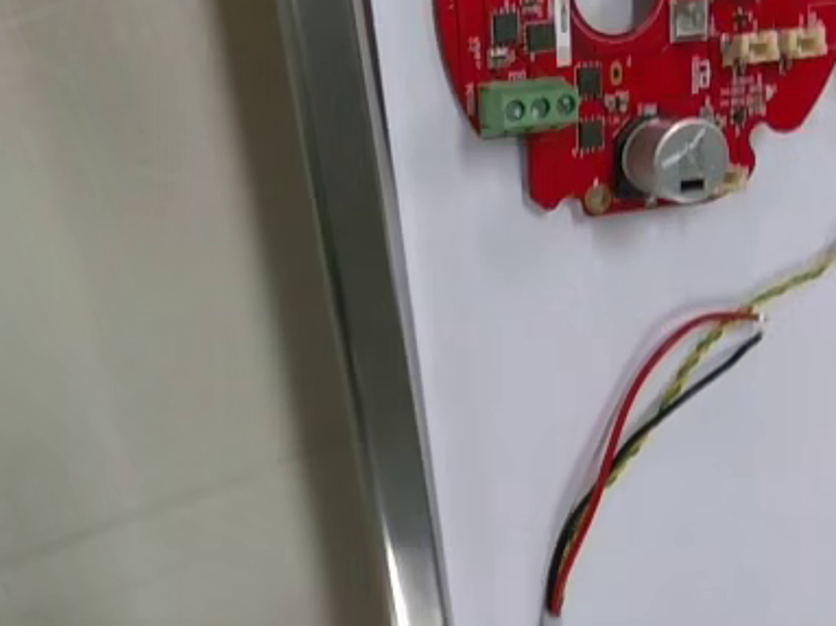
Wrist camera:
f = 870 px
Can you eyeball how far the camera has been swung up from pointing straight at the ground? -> around 29 deg
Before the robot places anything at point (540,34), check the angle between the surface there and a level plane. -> around 2 deg
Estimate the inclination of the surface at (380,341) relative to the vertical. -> around 84 deg
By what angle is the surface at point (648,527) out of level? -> around 1 deg
